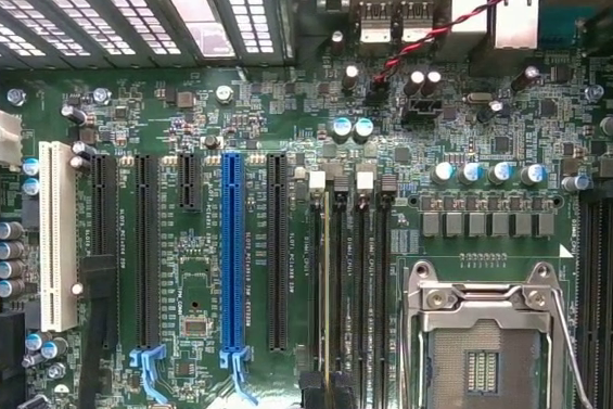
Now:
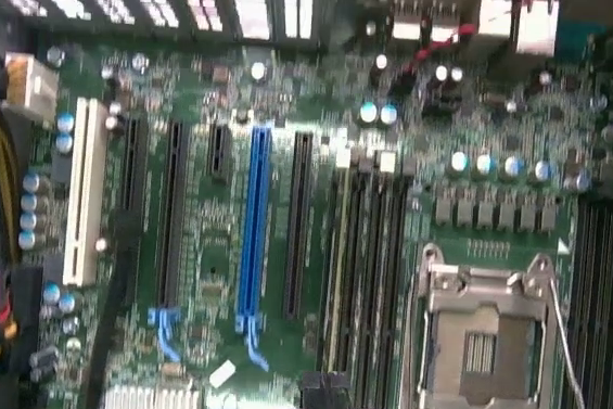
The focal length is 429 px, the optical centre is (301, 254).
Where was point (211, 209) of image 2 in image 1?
[187, 242]
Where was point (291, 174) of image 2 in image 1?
[266, 198]
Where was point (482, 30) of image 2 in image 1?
[455, 29]
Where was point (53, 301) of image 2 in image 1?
[35, 348]
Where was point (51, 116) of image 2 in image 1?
[17, 159]
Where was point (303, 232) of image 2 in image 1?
[284, 258]
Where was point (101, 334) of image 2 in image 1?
[86, 378]
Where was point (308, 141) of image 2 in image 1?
[281, 162]
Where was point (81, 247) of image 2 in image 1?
[57, 293]
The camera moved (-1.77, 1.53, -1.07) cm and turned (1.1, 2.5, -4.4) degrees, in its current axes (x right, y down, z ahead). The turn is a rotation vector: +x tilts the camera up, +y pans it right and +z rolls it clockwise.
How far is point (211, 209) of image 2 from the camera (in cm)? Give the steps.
In image 1: (187, 242)
Lens distortion: small
With the camera's turn undone = (187, 242) rotated by (-1.1, -2.5, 4.4) degrees = (168, 241)
Shift in x = 168 - 211 = -43 px
Pixels from centre = 168 - 301 = -133 px
Depth = (focal length * move right - pixels from centre * move ahead) / shift = (429 * (-1.77) - (-133) * (-1.07)) / (-43) = (-759.33 - 142.31) / (-43) = -901.64 / (-43) = 21.0 cm
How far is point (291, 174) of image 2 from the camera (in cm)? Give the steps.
In image 1: (266, 198)
Lens distortion: small
With the camera's turn undone = (266, 198) rotated by (-1.1, -2.5, 4.4) degrees = (251, 203)
Shift in x = 251 - 291 = -40 px
Pixels from centre = 251 - 301 = -50 px
Depth = (focal length * move right - pixels from centre * move ahead) / shift = (429 * (-1.77) - (-50) * (-1.07)) / (-40) = (-759.33 - 53.5) / (-40) = -812.83 / (-40) = 20.3 cm
